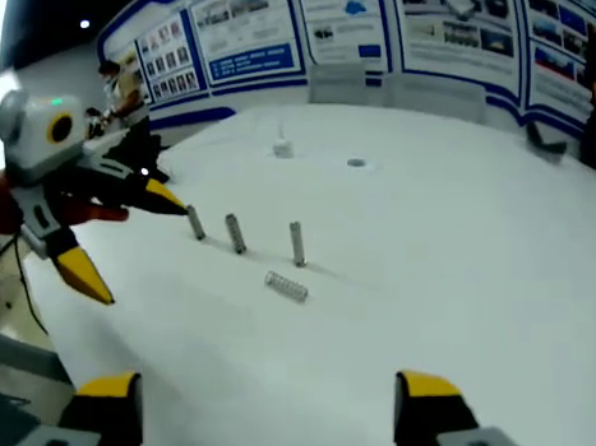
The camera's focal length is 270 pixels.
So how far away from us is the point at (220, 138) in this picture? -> 33.2 in from the camera.
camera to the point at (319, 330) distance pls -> About 9.6 in from the camera.
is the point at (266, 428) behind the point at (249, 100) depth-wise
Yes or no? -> no
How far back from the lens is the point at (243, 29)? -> Roughly 80.1 in.
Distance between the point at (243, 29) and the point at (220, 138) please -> approx 78.3 in
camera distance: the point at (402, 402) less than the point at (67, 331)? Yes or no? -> yes
